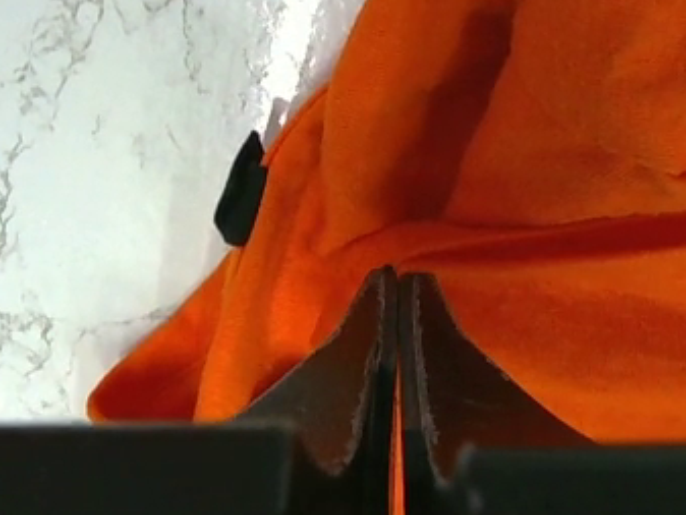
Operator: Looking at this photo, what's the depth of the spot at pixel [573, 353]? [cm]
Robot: 16.0 centimeters
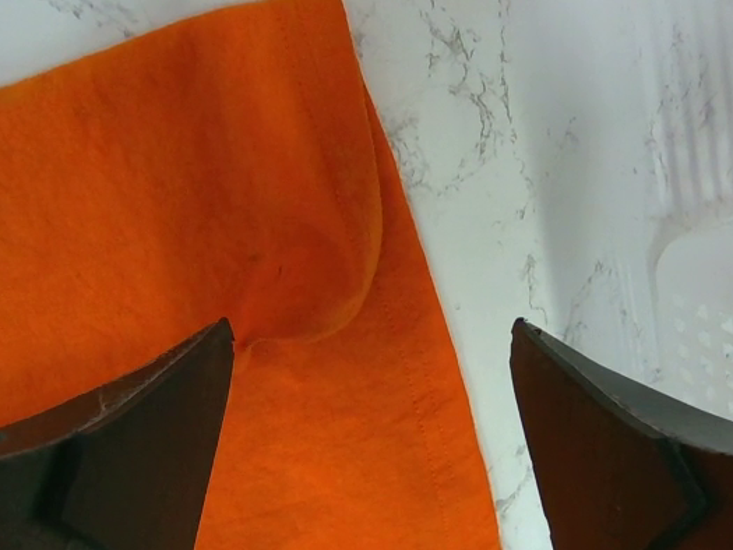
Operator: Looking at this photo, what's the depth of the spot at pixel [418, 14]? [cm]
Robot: 18.3 centimeters
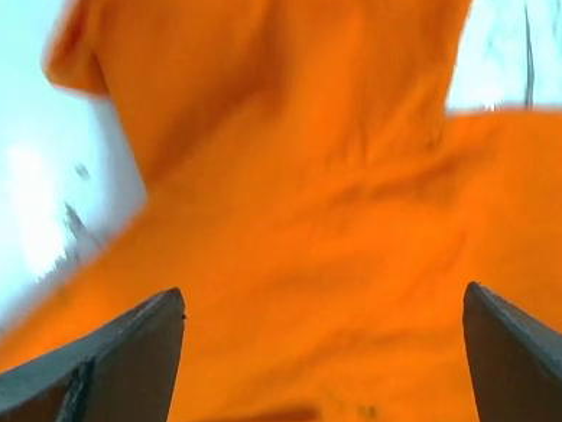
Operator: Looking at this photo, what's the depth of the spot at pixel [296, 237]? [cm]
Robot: 22.8 centimeters
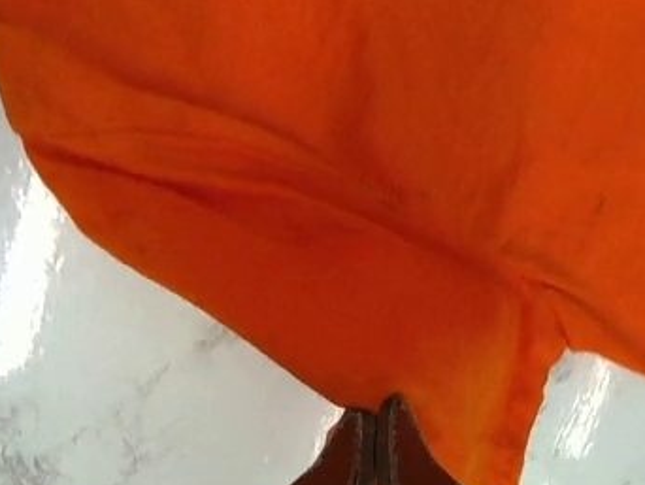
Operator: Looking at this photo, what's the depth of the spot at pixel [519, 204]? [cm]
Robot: 26.8 centimeters
